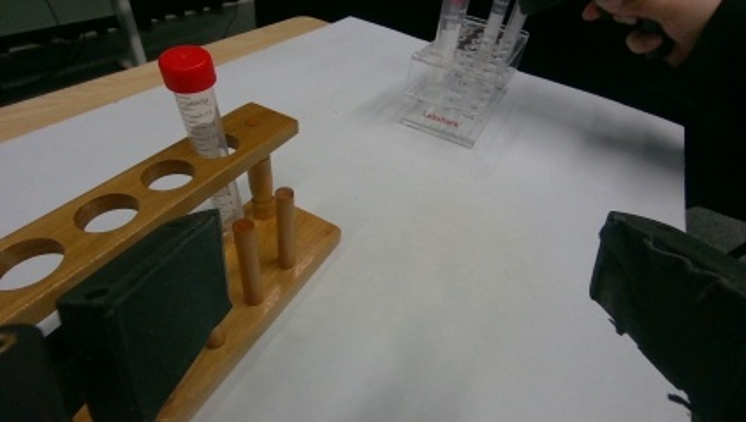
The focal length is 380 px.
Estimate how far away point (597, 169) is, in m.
0.372
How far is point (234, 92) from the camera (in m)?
0.405
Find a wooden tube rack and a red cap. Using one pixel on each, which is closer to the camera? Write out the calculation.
Wooden tube rack: at (259, 129), depth ≈ 20.7 cm
Red cap: at (185, 62), depth ≈ 15.4 cm
Comparison: 15.4 < 20.7
Answer: red cap
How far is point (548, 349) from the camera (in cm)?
22.4
